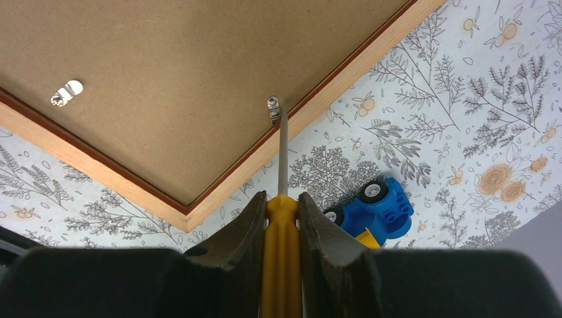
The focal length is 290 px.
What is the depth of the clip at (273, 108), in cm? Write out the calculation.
Real size ≈ 2.1 cm
Endpoints: (271, 96), (277, 124)
Apparent size = √((277 - 271)² + (124 - 96)²) = 29 px
Depth = focal length · real size / apparent size = 290 · 2.1 / 29 = 21.0 cm
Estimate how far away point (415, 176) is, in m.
0.287
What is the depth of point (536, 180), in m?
0.331
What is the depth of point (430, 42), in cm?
22.4
